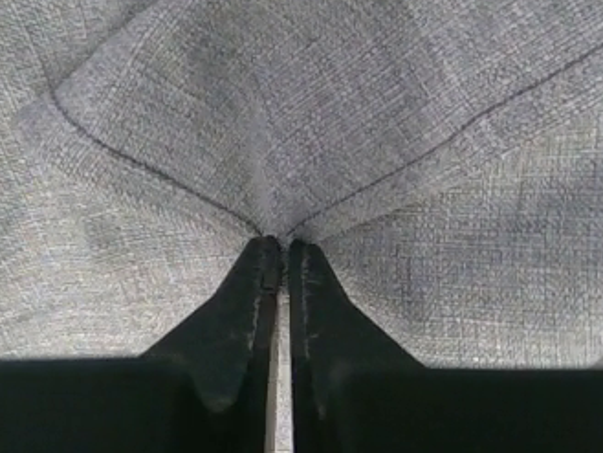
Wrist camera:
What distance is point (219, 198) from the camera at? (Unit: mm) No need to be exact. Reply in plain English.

Point (219, 198) appears at a camera distance of 151 mm.

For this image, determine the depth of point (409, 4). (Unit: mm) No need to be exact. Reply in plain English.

The range from the camera to point (409, 4) is 123 mm.

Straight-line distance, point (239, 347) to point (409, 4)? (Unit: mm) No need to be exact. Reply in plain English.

The direct distance between point (239, 347) and point (409, 4) works out to 68 mm.

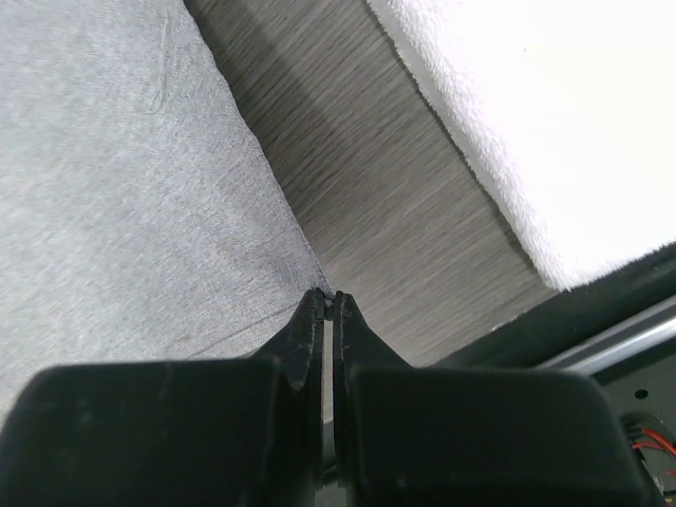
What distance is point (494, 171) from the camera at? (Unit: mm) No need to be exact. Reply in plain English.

Point (494, 171) appears at a camera distance of 172 mm.

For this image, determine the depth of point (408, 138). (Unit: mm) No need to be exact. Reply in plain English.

The range from the camera to point (408, 138) is 198 mm.

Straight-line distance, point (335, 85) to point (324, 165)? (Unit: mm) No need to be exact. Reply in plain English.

The direct distance between point (335, 85) and point (324, 165) works out to 38 mm.

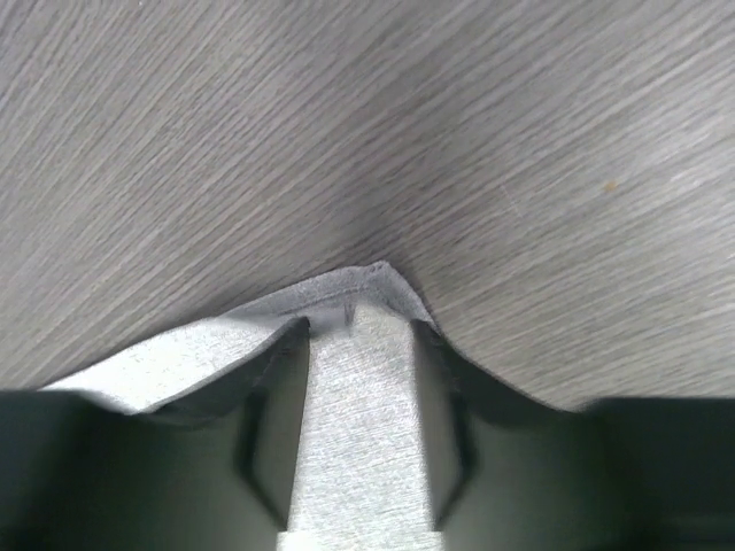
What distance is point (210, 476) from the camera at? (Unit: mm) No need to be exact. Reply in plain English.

Point (210, 476) appears at a camera distance of 56 mm.

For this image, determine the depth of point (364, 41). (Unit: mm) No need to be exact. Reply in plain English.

The range from the camera to point (364, 41) is 145 mm.

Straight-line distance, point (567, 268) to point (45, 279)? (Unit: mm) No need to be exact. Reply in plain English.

The direct distance between point (567, 268) and point (45, 279) works out to 245 mm.

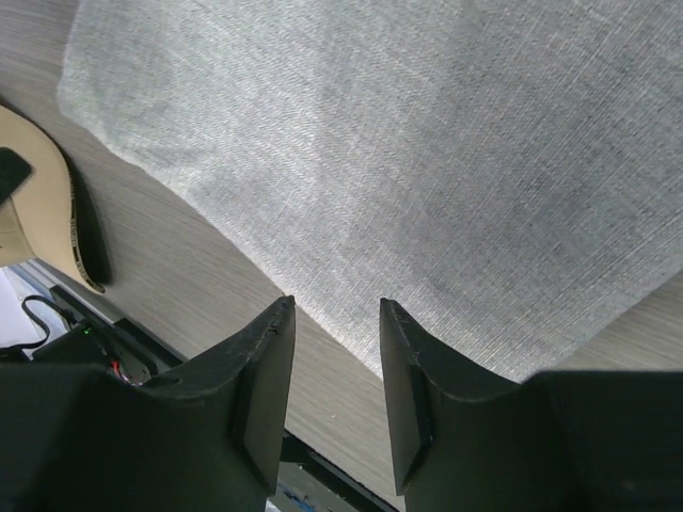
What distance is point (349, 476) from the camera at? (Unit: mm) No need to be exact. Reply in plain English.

Point (349, 476) appears at a camera distance of 302 mm.

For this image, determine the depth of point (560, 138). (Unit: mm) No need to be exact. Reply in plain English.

The range from the camera to point (560, 138) is 117 mm.

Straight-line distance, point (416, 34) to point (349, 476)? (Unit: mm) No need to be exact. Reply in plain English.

The direct distance between point (416, 34) and point (349, 476) works out to 289 mm.

